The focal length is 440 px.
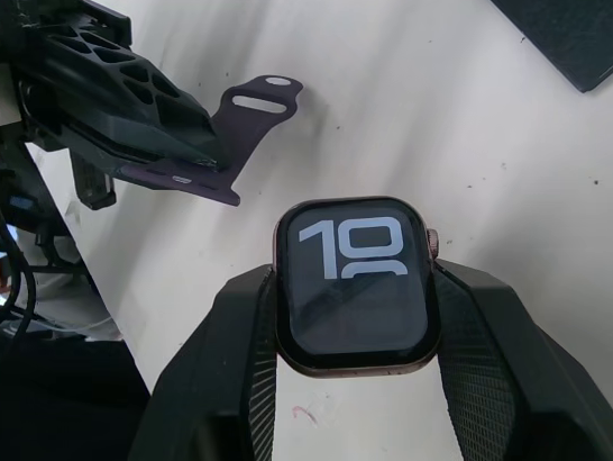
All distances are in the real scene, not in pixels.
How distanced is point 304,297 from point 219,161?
0.07 meters

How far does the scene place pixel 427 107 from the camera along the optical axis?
0.15 m

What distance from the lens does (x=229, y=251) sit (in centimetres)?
20.7

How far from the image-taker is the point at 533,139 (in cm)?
12.0

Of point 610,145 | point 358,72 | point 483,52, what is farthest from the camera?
point 358,72

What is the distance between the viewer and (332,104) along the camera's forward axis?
0.580 feet

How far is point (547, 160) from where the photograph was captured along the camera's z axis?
11.6cm

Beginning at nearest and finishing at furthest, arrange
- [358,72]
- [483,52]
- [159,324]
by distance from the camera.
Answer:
[483,52] < [358,72] < [159,324]

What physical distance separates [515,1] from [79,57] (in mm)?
128

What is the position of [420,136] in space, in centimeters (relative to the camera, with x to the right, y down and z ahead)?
(3.8, -3.1, 14.6)

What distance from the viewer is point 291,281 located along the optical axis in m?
0.09

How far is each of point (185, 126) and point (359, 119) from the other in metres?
0.07

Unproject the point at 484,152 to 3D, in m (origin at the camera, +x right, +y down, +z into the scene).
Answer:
(0.052, -0.023, 0.129)

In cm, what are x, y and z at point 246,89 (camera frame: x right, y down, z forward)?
(-2.6, -6.0, 18.8)

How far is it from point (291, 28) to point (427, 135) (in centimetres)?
10.0

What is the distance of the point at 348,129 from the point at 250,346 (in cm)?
11.9

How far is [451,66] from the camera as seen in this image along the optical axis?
14.2 centimetres

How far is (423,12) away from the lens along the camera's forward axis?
153 mm

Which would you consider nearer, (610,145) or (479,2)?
(610,145)

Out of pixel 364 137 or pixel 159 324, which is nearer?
pixel 364 137

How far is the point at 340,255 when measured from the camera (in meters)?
0.10

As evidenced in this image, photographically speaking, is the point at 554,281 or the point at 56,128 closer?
the point at 554,281

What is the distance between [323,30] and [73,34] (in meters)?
0.10
